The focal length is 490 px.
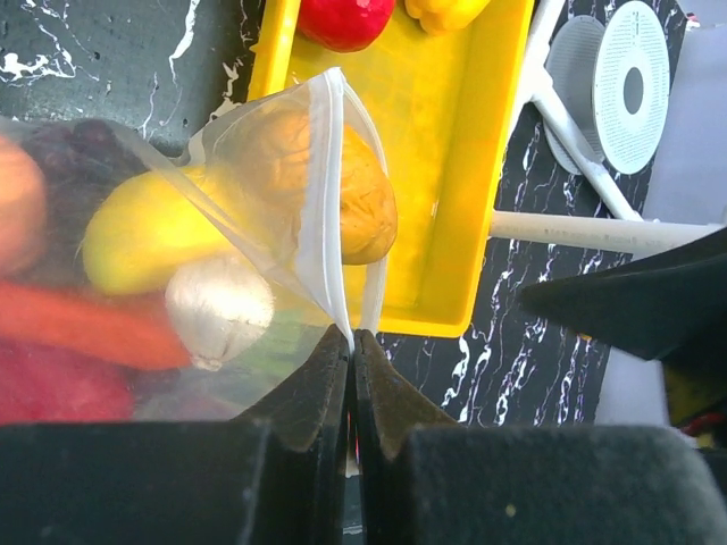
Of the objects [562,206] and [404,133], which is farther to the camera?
[562,206]

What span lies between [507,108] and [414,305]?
0.208 m

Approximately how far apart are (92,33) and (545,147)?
1.659ft

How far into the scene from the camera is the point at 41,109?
0.287 meters

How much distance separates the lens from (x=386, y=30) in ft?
1.420

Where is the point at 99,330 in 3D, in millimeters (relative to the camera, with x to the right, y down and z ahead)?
(-132, 29, 242)

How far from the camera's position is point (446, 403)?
0.564 meters

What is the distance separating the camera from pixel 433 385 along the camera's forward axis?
0.543 m

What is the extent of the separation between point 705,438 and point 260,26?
37.1 centimetres

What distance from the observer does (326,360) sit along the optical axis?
111mm

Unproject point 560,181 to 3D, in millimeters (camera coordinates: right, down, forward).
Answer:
(259, -120, 646)

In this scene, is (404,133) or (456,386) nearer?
(404,133)

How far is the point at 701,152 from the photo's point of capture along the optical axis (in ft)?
2.689

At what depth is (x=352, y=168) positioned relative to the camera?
22.1 cm

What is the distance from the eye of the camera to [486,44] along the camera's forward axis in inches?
19.09

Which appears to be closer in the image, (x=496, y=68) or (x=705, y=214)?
(x=496, y=68)

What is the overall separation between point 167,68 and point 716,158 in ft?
2.807

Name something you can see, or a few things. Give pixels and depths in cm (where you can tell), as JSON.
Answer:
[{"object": "tan potato", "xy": [368, 202], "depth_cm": 23.1}, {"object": "carrot", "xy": [33, 324], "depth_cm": 24.6}, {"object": "yellow fruit", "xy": [144, 233], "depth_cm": 22.4}, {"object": "red fruit", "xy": [341, 16]}]
